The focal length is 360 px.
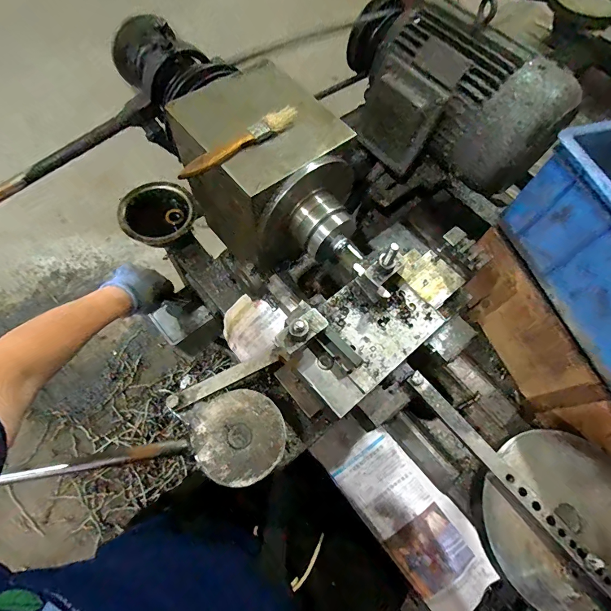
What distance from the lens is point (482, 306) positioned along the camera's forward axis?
2.005 ft

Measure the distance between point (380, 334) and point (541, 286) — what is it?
0.247m

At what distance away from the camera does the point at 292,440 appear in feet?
1.379

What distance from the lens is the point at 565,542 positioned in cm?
38.4

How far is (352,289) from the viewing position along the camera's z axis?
1.446 feet

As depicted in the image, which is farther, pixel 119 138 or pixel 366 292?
pixel 119 138

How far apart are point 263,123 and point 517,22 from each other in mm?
1201

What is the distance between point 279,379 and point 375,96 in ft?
1.502

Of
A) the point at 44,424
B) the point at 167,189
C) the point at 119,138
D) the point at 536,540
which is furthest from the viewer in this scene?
the point at 119,138

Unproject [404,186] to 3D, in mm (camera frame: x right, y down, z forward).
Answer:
(184, -220, 665)

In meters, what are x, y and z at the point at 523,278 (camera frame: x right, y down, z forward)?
(0.312, -0.039, 0.515)

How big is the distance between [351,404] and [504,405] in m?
0.229

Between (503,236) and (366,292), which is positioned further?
(503,236)

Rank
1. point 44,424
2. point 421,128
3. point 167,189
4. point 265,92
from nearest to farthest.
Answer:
point 265,92, point 421,128, point 167,189, point 44,424

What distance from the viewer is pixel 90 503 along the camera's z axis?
111.1 centimetres

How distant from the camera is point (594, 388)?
46.1 centimetres

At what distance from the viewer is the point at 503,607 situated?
1.556ft

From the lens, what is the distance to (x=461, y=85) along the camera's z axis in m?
0.532

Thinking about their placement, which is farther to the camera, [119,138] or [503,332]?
[119,138]

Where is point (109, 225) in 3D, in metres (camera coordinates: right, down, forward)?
(-0.875, -0.358, 1.610)

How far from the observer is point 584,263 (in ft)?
1.386

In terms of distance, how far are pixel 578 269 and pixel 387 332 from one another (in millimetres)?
243

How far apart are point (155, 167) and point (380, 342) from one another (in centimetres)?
147.8
